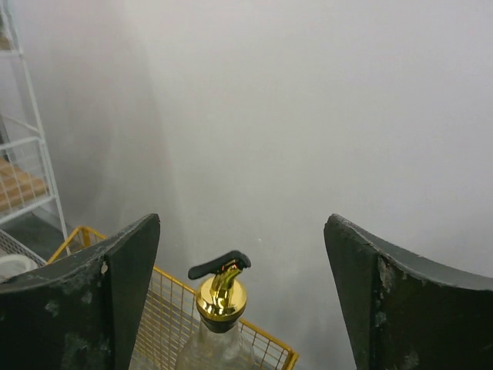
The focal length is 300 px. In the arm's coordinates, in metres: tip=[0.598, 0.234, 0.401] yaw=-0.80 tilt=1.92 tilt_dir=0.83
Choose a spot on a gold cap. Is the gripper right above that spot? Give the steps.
Gold cap: pixel (219, 296)
Spot straight below the gripper: (220, 325)
Error right in the image ≈ -0.002 m
Error up in the image ≈ 0.013 m
Image right, in the arm's axes = (cos(yaw), sin(yaw)) = (cos(-0.80), sin(-0.80)) = (0.697, -0.717)
Image up, in the arm's axes = (-sin(yaw), cos(yaw)) = (0.717, 0.697)
Move = error right × image right + error up × image up = -0.002 × (0.697, -0.717) + 0.013 × (0.717, 0.697) = (0.008, 0.010) m
New position = tip + move = (0.598, 0.234) + (0.008, 0.010) = (0.606, 0.244) m
Distance to move = √(0.008² + 0.010²) = 0.013 m
Lined up (within 0.02 m)? 0.013 < 0.02, so yes
